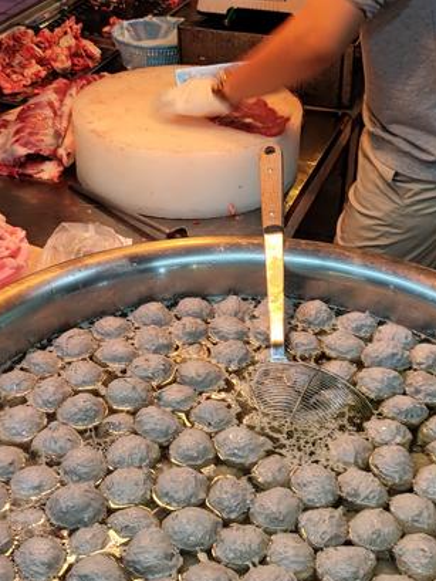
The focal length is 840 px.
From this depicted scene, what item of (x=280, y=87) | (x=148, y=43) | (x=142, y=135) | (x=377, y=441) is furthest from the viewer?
(x=148, y=43)

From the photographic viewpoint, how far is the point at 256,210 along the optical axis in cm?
239

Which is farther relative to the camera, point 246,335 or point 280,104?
point 280,104

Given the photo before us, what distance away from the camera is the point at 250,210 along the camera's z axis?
7.83 ft

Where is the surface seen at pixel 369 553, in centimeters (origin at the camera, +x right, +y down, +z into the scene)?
(20, 34, 110)

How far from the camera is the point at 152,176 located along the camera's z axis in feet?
7.48

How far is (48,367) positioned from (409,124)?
1.18 meters

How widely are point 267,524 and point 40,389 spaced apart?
17.2 inches

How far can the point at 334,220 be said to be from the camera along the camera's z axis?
3188 millimetres

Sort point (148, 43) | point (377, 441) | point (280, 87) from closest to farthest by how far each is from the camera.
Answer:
1. point (377, 441)
2. point (280, 87)
3. point (148, 43)

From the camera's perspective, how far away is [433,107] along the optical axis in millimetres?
2046

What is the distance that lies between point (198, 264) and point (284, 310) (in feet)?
0.60

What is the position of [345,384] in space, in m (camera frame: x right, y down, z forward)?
(0.21, 0.15, 1.38)

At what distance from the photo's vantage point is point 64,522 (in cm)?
114

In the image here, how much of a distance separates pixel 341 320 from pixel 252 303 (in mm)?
174

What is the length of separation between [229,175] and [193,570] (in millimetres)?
1390

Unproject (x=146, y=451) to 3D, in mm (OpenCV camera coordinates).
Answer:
(-104, 236, 1241)

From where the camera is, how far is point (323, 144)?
275cm

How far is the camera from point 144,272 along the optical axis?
152 centimetres

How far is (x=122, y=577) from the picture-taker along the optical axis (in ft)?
3.49

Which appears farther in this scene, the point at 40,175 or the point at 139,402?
the point at 40,175

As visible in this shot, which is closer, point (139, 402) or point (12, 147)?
point (139, 402)

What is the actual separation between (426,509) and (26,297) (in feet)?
2.36
